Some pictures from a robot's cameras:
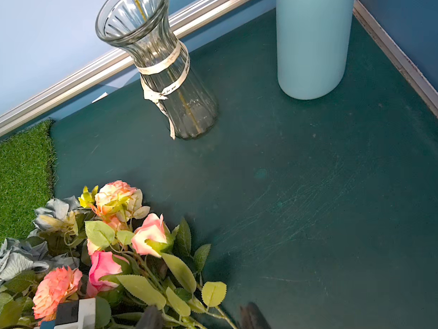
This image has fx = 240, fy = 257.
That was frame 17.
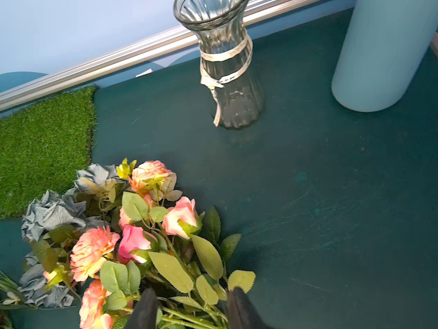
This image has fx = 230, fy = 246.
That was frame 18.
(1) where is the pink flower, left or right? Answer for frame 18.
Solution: Left
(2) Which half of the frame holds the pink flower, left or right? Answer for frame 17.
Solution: Left
